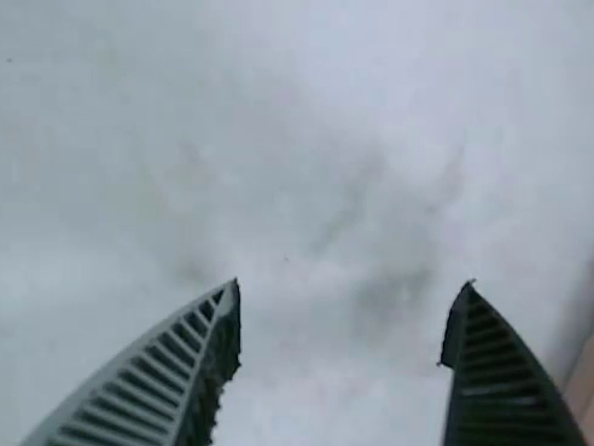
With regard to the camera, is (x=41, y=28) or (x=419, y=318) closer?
(x=41, y=28)

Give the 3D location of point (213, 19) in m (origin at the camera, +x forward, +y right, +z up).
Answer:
(0.103, -0.016, 0.039)

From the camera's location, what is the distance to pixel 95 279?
0.396 ft

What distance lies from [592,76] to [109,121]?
0.319 ft

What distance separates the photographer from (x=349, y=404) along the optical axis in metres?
0.137

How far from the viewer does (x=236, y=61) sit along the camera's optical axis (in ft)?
0.347

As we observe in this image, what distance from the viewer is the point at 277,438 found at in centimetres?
14.0

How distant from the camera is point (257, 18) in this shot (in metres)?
0.103

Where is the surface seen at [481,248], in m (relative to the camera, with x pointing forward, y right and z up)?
(0.124, 0.040, -0.005)

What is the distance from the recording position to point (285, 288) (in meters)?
0.124

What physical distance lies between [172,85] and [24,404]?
0.086 m

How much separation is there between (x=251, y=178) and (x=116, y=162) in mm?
28

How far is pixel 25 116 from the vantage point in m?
0.111

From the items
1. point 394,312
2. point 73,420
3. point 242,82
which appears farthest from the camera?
point 394,312

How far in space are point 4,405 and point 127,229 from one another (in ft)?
0.187

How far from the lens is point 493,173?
0.386ft

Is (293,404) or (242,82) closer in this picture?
(242,82)

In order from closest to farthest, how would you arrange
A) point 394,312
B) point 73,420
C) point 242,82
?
point 73,420, point 242,82, point 394,312

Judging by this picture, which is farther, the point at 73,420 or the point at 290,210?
the point at 290,210

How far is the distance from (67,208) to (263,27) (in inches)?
2.21

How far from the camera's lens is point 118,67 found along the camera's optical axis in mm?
106

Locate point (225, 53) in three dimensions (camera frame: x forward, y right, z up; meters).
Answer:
(0.105, -0.014, 0.033)
